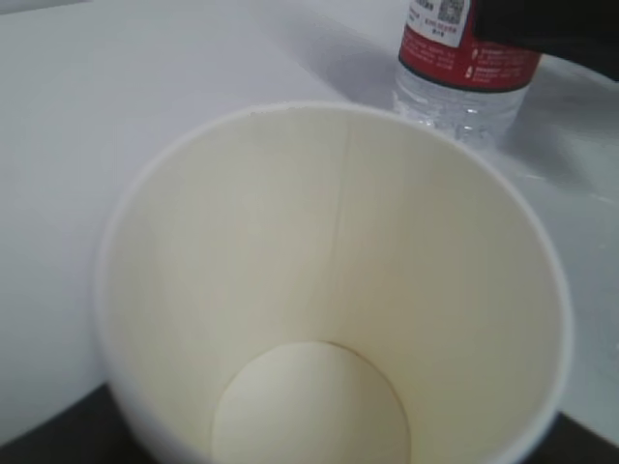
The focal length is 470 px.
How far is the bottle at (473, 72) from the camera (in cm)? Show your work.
Real span ≈ 6.6 cm
Endpoints: (402, 43), (524, 94)
Apparent span = sqrt((524 - 402)^2 + (94 - 43)^2) = 132 px
Depth = focal length * real span / apparent span = 470 * 6.6 / 132 = 23.5 cm
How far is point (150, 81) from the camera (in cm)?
26.9
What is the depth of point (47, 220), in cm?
18.1
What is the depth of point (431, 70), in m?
0.222
